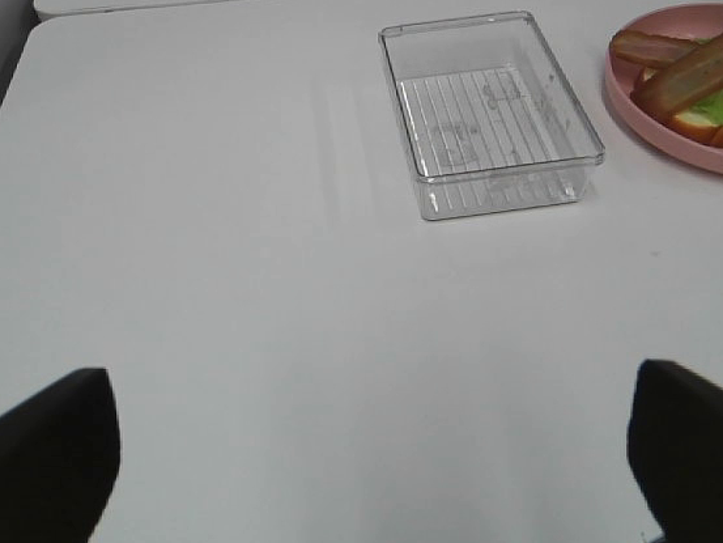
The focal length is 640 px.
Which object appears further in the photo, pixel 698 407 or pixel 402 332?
pixel 402 332

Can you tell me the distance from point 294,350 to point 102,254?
0.166 meters

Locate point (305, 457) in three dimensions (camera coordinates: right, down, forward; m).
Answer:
(-0.031, 0.104, 0.370)

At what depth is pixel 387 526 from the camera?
345 mm

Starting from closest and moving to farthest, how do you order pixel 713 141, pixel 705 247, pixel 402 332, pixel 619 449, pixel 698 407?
pixel 698 407 < pixel 619 449 < pixel 402 332 < pixel 705 247 < pixel 713 141

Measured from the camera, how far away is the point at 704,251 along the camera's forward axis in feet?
1.456

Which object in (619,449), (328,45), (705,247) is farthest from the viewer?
(328,45)

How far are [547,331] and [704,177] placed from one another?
0.638 ft

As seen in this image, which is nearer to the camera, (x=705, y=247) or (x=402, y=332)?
(x=402, y=332)

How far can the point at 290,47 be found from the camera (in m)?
0.614

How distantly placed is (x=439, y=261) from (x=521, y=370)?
0.097 metres

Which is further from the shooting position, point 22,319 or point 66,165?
point 66,165

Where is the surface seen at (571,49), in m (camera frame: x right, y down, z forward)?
(0.196, -0.208, 0.593)

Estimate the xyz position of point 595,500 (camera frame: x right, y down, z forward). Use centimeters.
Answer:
(12.4, 12.0, 34.8)

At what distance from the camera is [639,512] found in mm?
343

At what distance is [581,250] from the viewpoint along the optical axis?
1.475 ft

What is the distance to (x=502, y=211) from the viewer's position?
0.474m

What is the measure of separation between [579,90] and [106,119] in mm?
412

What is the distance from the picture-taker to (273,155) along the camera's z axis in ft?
1.716

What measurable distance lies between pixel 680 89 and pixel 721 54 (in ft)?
0.119

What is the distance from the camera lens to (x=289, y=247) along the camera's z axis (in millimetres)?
463

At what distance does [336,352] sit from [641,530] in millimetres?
192

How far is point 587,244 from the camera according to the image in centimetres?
45.3
